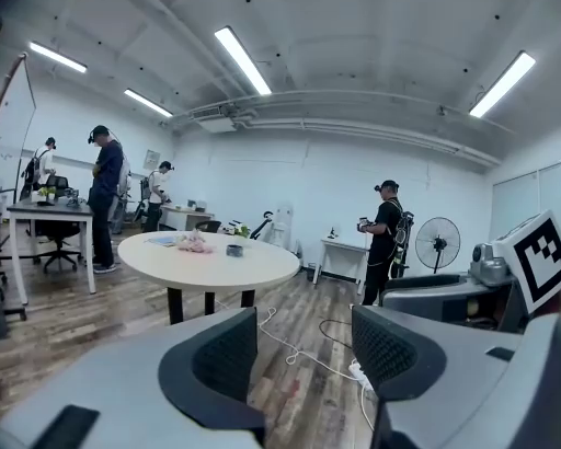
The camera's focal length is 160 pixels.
[request] What's the camera depth reading for point (277, 346)?
[A] 4 ft
[B] 6 ft
[reply] [A] 4 ft
[request] distance camera point (447, 225)
[A] 13 ft
[B] 3 ft
[C] 6 ft
[reply] [C] 6 ft
[request] distance from point (447, 225) to the tape at pixel (235, 250)?
[A] 5 ft
[B] 10 ft
[reply] [B] 10 ft
[request] Estimate the distance between the camera and the tape at pixel (235, 250).
[A] 3 ft
[B] 1 ft
[C] 5 ft
[D] 2 ft
[reply] [A] 3 ft
[request] In terms of depth, which comes first from the camera: point (180, 128) or point (267, 142)?
[A] point (180, 128)
[B] point (267, 142)
[reply] [B] point (267, 142)
[request] the depth at point (319, 285)?
[A] 17 ft
[B] 9 ft
[reply] [B] 9 ft
